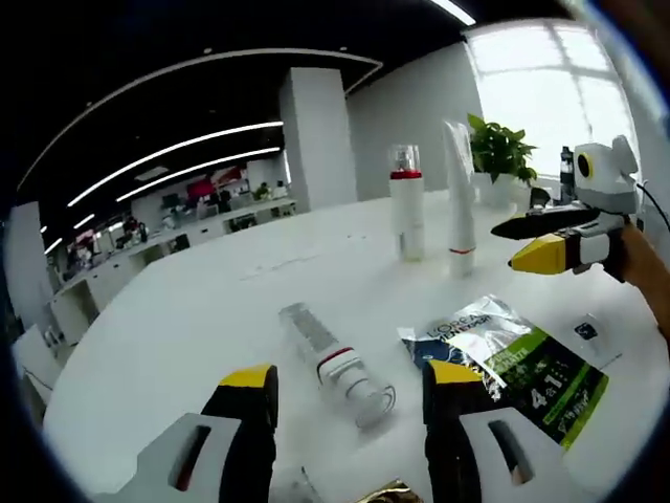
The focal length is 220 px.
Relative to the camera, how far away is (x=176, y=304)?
275 millimetres

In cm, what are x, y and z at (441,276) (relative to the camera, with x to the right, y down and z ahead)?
(12.1, 1.5, 26.1)

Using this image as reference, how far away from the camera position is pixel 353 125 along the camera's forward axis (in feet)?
10.83

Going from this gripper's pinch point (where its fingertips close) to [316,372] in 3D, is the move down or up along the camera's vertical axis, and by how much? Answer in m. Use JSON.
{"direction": "down", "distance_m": 0.020}

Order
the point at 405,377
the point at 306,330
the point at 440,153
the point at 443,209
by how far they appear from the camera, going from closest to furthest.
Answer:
the point at 405,377 < the point at 306,330 < the point at 443,209 < the point at 440,153

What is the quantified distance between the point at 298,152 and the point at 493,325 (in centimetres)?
278.9

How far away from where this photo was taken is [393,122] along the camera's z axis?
101.44 inches

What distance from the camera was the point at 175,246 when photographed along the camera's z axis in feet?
7.16

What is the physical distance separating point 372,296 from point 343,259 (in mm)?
129

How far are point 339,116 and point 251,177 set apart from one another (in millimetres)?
2755

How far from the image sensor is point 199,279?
0.37 meters

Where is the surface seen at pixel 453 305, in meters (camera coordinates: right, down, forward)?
(0.109, 0.041, 0.199)

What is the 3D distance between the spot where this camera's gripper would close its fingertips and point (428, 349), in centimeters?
7.1

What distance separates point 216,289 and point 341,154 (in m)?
2.72

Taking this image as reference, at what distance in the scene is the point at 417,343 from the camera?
6.19 inches

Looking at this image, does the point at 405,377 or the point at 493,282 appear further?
the point at 493,282

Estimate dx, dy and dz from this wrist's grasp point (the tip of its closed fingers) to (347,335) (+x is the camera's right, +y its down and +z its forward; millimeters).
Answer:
(4, 12, 61)

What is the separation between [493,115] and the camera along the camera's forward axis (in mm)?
1423

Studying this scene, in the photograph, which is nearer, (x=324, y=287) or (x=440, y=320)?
(x=440, y=320)

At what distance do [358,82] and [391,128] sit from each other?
3.339 feet

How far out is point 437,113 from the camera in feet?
6.46

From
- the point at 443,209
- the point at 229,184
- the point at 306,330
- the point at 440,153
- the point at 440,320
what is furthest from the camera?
the point at 229,184

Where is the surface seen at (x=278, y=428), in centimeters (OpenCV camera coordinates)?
(-4.0, 10.0, 10.4)

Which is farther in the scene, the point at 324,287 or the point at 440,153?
the point at 440,153

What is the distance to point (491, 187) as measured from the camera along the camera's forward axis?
0.64m

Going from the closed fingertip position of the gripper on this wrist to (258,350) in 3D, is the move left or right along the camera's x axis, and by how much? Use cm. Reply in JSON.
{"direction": "left", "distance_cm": 7.5}

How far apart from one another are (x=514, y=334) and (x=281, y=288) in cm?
27.3
